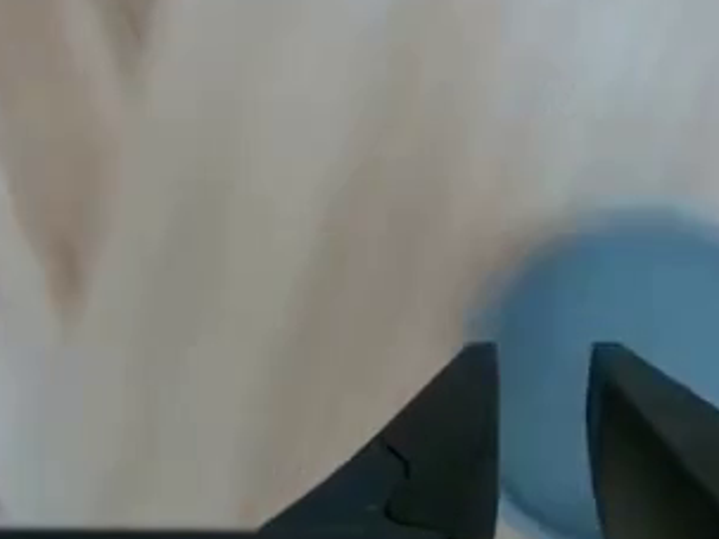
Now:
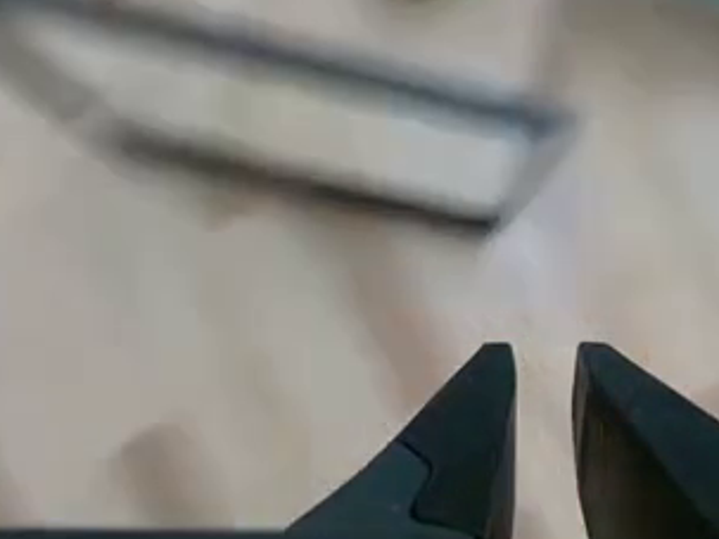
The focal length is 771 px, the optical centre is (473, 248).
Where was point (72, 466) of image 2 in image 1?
out of view
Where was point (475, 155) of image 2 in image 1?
out of view
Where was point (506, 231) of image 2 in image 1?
out of view
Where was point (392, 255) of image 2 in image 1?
out of view
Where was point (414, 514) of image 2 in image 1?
on the gripper
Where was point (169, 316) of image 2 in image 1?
out of view
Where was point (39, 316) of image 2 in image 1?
out of view
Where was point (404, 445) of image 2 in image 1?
on the gripper
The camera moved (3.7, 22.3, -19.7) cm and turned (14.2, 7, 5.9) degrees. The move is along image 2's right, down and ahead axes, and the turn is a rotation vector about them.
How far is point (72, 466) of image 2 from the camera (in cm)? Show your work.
In image 1: out of view, so can't triangulate
Depth by eye ≈ 36.8 cm
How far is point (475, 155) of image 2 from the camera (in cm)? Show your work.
In image 1: out of view, so can't triangulate
Depth by eye ≈ 36.4 cm
